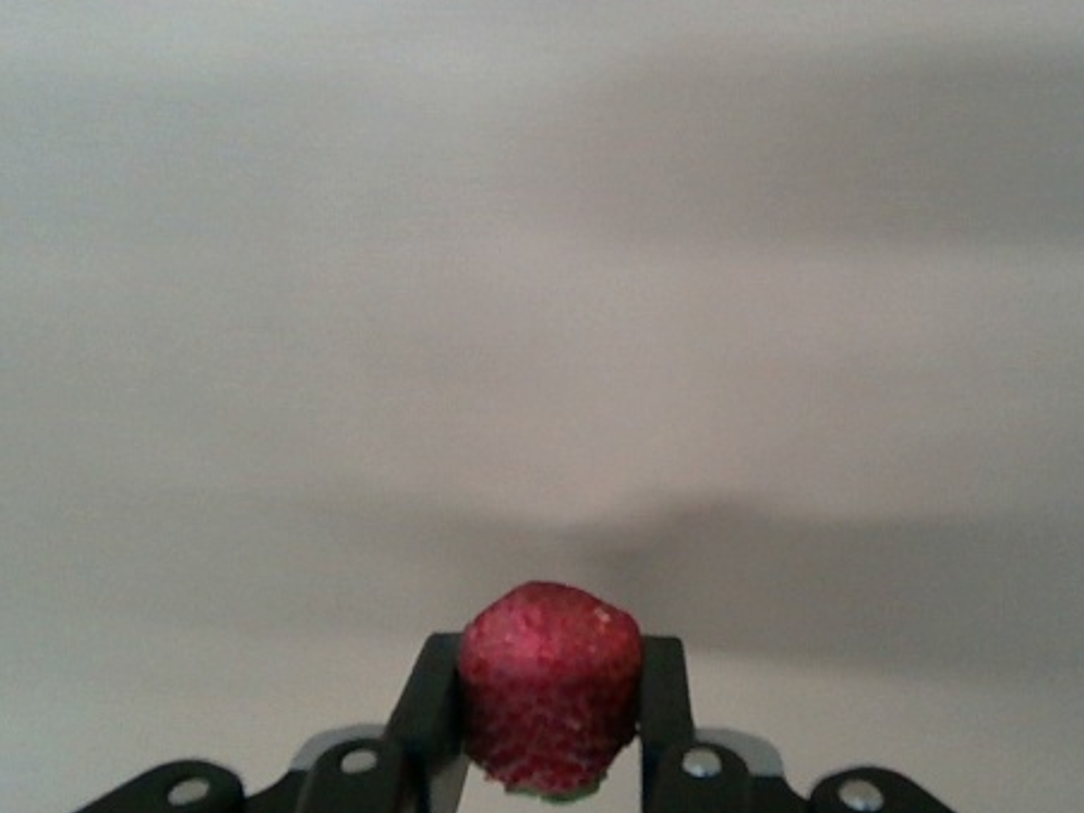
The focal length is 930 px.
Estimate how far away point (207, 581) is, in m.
0.212
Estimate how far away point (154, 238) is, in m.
0.184
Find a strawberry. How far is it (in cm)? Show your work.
Position in the image: (547, 655)
Edge pixels: (537, 794), (557, 583)
Size in pixels = √((557 − 537)² + (794 − 583)²) = 212 px
Real size ≈ 3.0 cm
Depth = focal length × real size ÷ size in pixels = 930 × 3.0 ÷ 212 = 13.2 cm
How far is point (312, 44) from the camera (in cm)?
16.6
